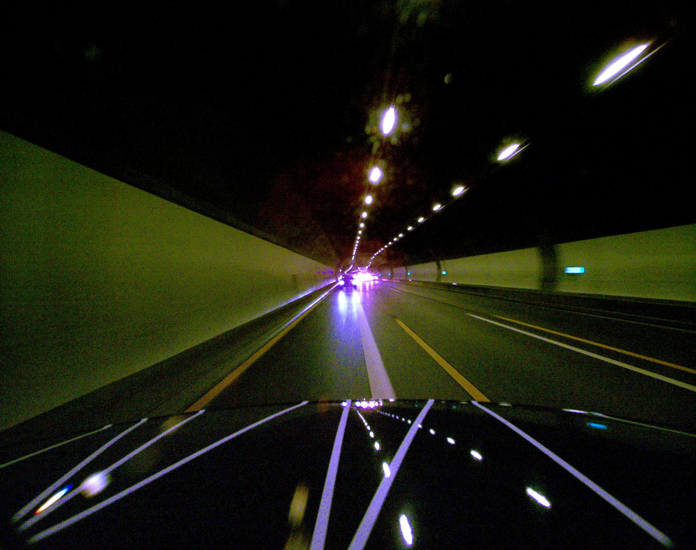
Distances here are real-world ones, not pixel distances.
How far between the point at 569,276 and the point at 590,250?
207cm

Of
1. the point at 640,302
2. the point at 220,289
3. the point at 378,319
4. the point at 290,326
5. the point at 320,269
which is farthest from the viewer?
the point at 320,269

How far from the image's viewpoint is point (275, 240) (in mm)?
11178

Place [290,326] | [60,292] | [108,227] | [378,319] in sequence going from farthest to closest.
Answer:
[378,319], [290,326], [108,227], [60,292]

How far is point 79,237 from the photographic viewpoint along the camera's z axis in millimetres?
3320

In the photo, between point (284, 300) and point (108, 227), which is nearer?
point (108, 227)

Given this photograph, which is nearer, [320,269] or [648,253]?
[648,253]

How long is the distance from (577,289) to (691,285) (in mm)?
4619

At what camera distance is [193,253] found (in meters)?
5.73

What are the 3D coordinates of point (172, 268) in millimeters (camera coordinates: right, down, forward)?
(-3695, -202, 5098)

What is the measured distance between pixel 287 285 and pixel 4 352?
37.4 feet

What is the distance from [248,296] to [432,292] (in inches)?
710

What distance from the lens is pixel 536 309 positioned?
32.7 feet

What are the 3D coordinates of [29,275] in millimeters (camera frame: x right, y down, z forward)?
(-3717, -21, 2837)

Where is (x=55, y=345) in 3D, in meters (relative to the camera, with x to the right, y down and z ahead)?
(-3.59, 0.83, 2.98)

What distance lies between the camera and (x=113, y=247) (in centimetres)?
382

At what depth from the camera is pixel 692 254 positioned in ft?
30.3

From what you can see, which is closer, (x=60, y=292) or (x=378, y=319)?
(x=60, y=292)

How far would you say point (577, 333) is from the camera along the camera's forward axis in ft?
24.4

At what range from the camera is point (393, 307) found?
13933 millimetres

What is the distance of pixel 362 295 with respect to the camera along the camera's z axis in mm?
21710

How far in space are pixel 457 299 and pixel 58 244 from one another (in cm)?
1819

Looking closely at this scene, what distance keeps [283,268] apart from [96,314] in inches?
397
